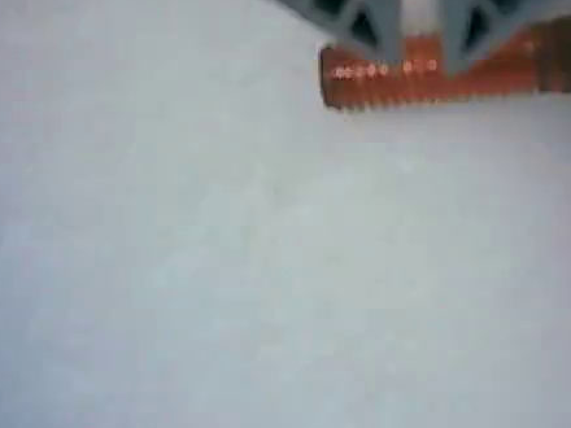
**Which is nearer in depth, the white sheet at (151, 302) or pixel (299, 46)?**
The white sheet at (151, 302)

**Along the viewing direction, how far away is pixel (209, 147) (cm)?**
Approx. 20.3 cm

**What's the camera's distance to pixel (266, 132) (cm)?**
Approx. 20.5 cm

**Give the depth of pixel (161, 169) relative to the camera. Use cm.**
Approx. 20.0 cm

**Tell me how far it is between the white sheet at (151, 302) and pixel (310, 356). Use cm.**
Approx. 5.3 cm

**how far away is pixel (266, 132) from pixel (209, 147)
Use cm.**
Approx. 2.1 cm

